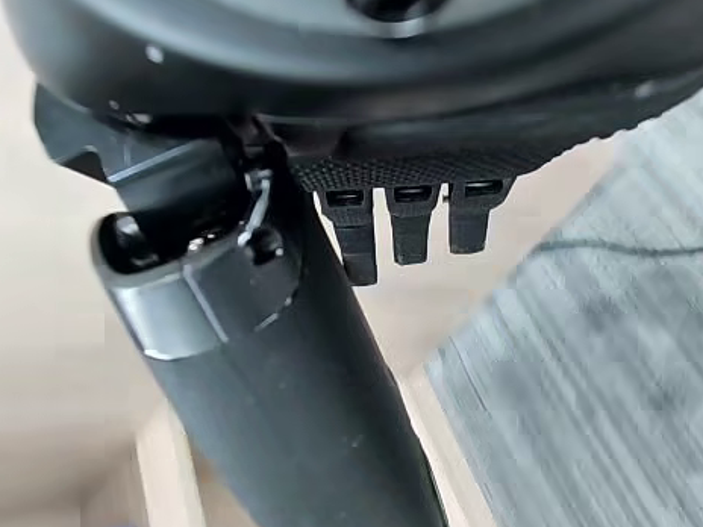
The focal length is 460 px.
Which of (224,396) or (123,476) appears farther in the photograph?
(123,476)

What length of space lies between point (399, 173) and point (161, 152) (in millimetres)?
37

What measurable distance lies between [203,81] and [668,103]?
0.193 ft

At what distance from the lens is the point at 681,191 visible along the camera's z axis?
1.910ft

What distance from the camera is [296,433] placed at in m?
0.064

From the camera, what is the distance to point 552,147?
0.070m

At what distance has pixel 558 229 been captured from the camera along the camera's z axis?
0.678m

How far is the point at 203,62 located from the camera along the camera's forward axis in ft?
0.166

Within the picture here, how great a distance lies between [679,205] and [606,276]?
0.116 m

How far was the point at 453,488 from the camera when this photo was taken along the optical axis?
664 millimetres

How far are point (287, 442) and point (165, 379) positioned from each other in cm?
1.9

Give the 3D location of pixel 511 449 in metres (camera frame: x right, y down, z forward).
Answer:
(0.242, 0.282, 0.680)

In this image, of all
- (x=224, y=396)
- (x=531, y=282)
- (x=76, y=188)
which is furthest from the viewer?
(x=531, y=282)

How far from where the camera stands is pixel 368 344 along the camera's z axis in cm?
7.3

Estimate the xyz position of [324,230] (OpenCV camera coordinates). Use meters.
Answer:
(-0.004, -0.005, 0.067)

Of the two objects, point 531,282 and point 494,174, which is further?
point 531,282

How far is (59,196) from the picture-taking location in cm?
26.2

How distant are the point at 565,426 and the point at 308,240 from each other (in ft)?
2.249

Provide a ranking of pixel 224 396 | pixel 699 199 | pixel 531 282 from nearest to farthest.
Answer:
pixel 224 396 → pixel 699 199 → pixel 531 282

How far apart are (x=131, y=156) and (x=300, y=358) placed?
0.035 metres

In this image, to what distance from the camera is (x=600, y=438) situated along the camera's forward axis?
59.9cm

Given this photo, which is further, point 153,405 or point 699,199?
point 699,199

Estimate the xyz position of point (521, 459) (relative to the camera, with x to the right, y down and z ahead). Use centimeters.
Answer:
(25.4, 29.3, 66.7)
